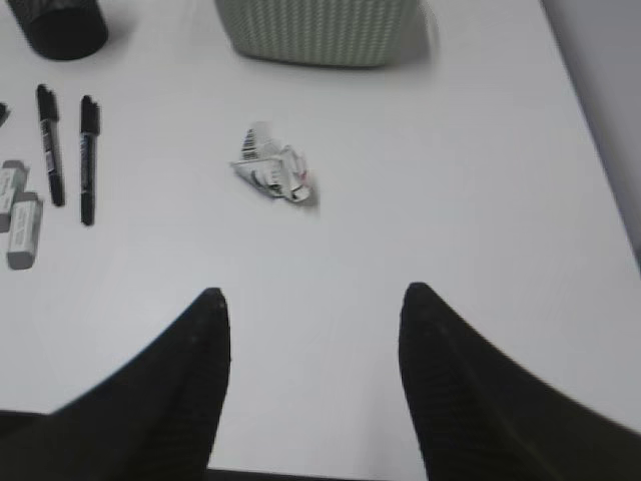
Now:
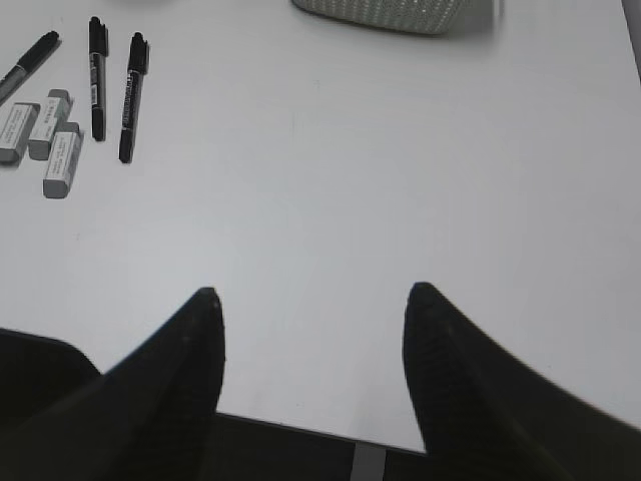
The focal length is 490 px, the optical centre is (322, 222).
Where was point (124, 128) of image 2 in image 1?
[84, 191]
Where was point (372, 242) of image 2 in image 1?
[339, 273]
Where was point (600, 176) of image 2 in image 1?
[544, 183]
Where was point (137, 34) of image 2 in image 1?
[86, 97]
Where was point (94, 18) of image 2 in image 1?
[41, 86]
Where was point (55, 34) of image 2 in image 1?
[2, 106]
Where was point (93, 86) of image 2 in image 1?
[47, 153]
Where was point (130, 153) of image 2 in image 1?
[92, 215]
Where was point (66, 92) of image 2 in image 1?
[20, 162]
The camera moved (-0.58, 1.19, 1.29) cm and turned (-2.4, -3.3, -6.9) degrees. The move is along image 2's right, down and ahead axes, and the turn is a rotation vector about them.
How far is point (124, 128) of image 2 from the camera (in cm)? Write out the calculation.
In image 1: (84, 191)
Lens distortion: small
With the camera's turn undone = (84, 191) rotated by (2.4, 3.3, 6.9) degrees = (123, 145)
Disparity in y = 145 - 128 = 17 px
Pixels from centre = 145 - 222 = -77 px
Depth = (focal length · move down - pixels from centre · move ahead) / disparity = (490 · 1.19 - (-77) · 1.29) / 17 = (583.1 - (-99.33)) / 17 = 682.43 / 17 = 40.1 cm
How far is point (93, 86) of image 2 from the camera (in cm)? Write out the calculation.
In image 1: (47, 153)
Lens distortion: small
With the camera's turn undone = (47, 153) rotated by (2.4, 3.3, 6.9) degrees = (92, 104)
Disparity in y = 104 - 86 = 18 px
Pixels from centre = 104 - 222 = -118 px
Depth = (focal length · move down - pixels from centre · move ahead) / disparity = (490 · 1.19 - (-118) · 1.29) / 18 = (583.1 - (-152.22)) / 18 = 735.32 / 18 = 40.9 cm
